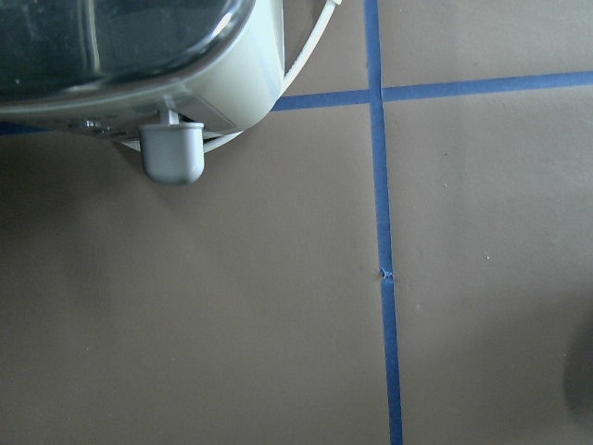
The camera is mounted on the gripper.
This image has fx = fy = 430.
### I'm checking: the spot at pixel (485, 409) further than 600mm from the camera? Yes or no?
no

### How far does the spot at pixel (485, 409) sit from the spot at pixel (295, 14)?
335mm

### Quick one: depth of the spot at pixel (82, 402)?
345mm

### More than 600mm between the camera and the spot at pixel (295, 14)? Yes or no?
no

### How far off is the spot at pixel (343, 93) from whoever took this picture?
318mm

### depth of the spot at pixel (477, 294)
332mm

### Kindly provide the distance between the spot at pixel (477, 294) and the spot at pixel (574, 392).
113mm

